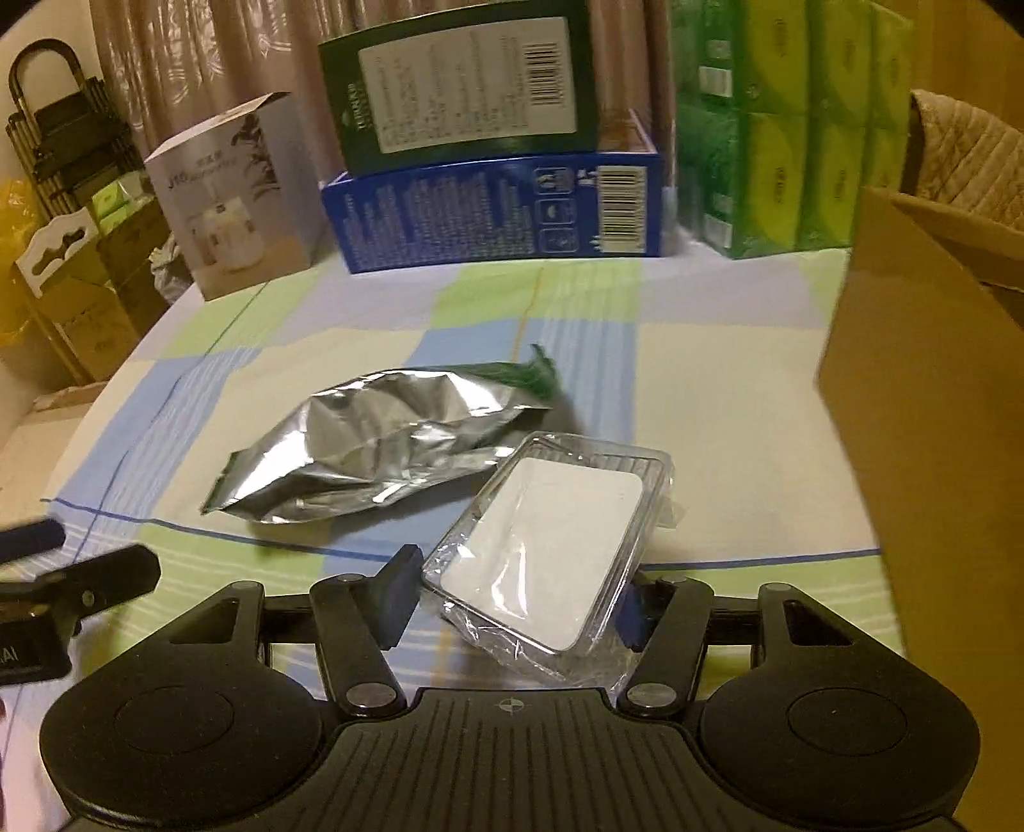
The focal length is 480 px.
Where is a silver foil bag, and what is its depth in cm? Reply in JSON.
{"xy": [371, 440], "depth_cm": 22.3}
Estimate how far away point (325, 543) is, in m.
0.222
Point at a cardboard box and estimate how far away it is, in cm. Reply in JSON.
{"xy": [236, 189], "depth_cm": 35.0}
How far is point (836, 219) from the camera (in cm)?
33.6
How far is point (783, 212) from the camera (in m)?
0.324
